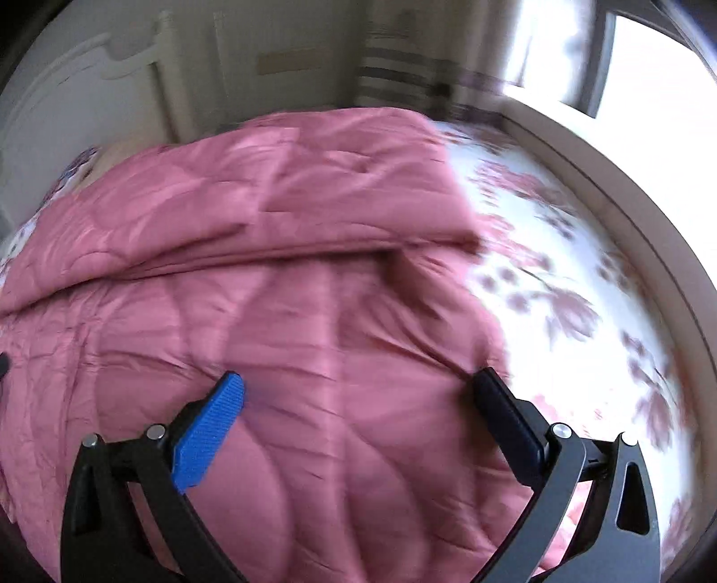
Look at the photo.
Q: Is the surface at (x=272, y=422) nearer than 20 centimeters to the camera or not?
A: yes
Q: Of the surface at (x=557, y=316) and the surface at (x=212, y=125), which has the smaller depth?
A: surface at (x=557, y=316)
Q: Estimate the camera's range to the surface at (x=250, y=115). Measure in cm. Number only.
A: 79.5
Q: Range to the surface at (x=309, y=505)? Measure in cm. Number only.
A: 7.5
Q: Find the distance between the surface at (x=557, y=316) and the surface at (x=250, y=115). Measure in cm. Number only.
A: 107.1
Q: Please give distance of the surface at (x=308, y=231) from the surface at (x=212, y=125). Measure in cm. Number only.
A: 102.0
Q: I'd like the distance from the camera to the surface at (x=290, y=175). Measure in cm. Number only.
A: 15.5
